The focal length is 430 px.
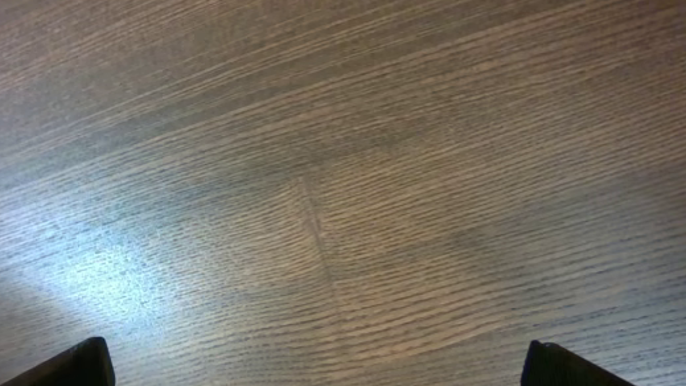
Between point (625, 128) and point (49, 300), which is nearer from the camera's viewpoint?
point (625, 128)

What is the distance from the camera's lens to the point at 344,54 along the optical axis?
0.722 feet

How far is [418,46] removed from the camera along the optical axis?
0.707 feet

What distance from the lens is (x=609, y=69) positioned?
0.204 m

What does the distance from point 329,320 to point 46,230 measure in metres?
0.170

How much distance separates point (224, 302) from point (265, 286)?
24 mm

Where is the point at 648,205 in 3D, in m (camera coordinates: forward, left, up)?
(0.199, -0.139, -0.006)

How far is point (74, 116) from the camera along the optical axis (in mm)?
238

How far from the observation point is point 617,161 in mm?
202

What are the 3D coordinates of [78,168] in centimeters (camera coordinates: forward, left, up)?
(23.7, 15.0, 1.4)

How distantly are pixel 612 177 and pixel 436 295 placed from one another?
9.8 centimetres

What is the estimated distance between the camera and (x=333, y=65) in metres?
0.220

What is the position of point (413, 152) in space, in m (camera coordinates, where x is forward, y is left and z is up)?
(0.214, -0.034, 0.020)

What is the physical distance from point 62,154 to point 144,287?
9.1 centimetres

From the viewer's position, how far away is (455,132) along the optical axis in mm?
211

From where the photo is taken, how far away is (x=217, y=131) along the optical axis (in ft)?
0.745

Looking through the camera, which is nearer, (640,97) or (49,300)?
(640,97)

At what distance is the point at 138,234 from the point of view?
230 mm

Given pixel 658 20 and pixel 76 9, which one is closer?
pixel 658 20

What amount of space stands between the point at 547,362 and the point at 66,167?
0.834ft

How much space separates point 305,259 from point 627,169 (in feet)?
0.516
